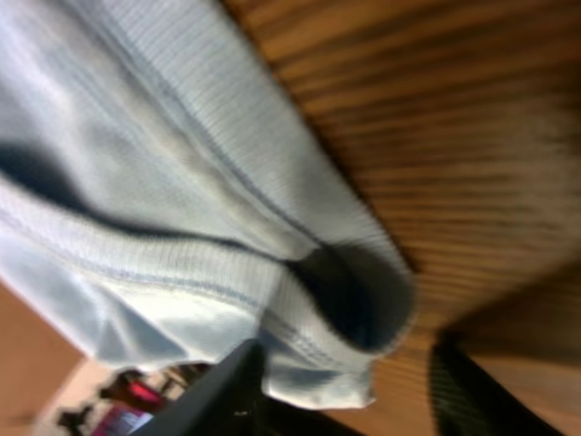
<question>Is the grey garment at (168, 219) leftward or rightward of the gripper?
[1] right [2] left</question>
<answer>[2]</answer>
<question>What's the tool-frame vertical offset between the gripper's line and the grey garment?
[1] 41 mm down [2] 41 mm up</question>
<answer>[2]</answer>
